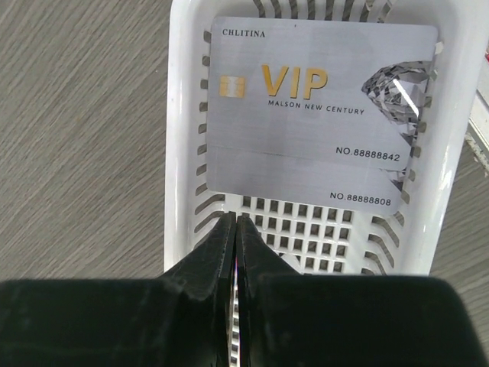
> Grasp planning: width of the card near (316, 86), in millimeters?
52 mm
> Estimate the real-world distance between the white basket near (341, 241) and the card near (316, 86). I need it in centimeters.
7.7 cm
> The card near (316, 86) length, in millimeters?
82 mm
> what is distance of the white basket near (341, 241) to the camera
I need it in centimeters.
16.3 cm
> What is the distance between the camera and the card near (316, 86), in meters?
0.127 m
